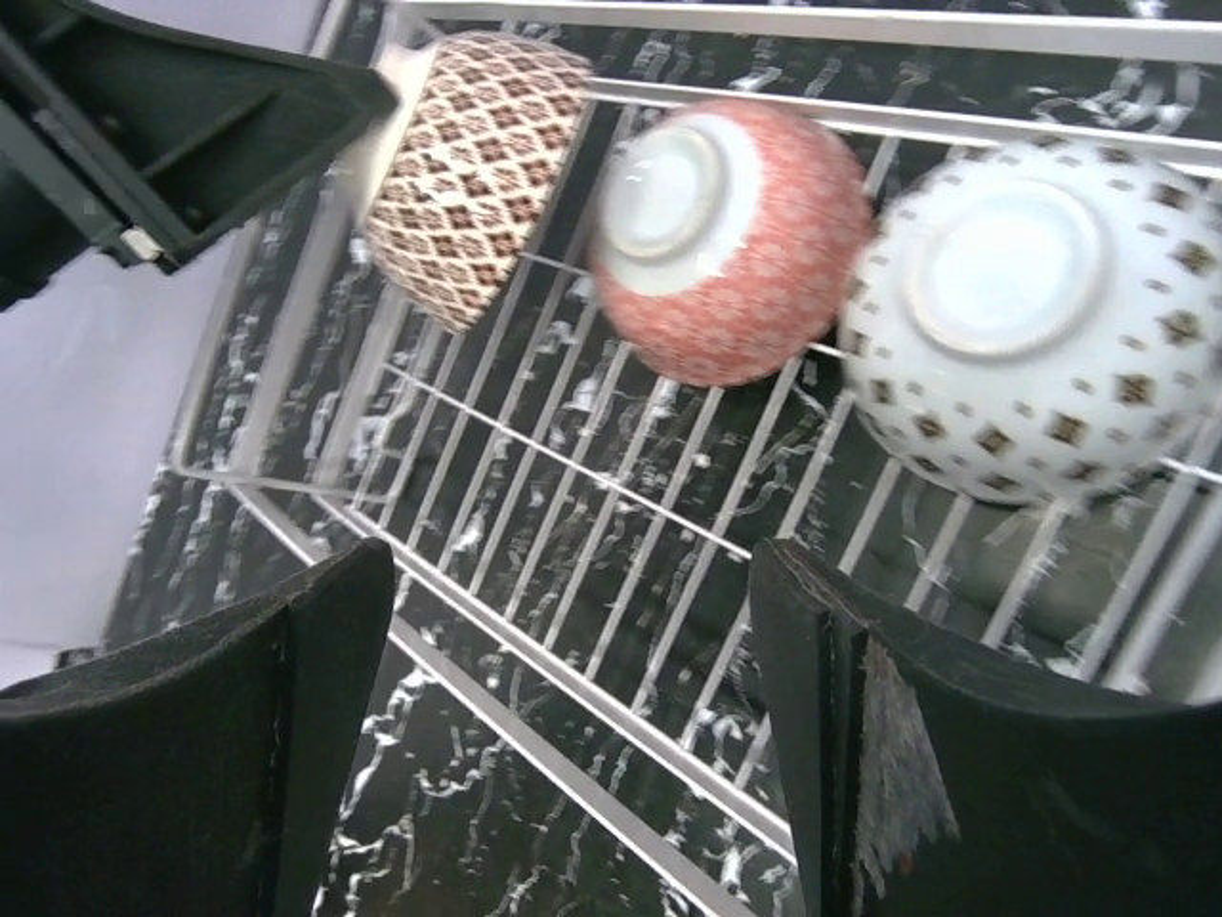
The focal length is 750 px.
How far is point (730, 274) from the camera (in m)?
0.257
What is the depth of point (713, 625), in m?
0.346
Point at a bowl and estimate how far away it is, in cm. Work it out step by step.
Location: (732, 209)
Opposite edges: (672, 377), (775, 105)
Apparent size = sqrt((775 - 672)^2 + (377 - 105)^2) = 291 px
Physical size ≈ 10.5 cm
Distance from the camera = focal length * physical size / apparent size = 750 * 10.5 / 291 = 27.1 cm
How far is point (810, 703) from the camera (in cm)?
11.0
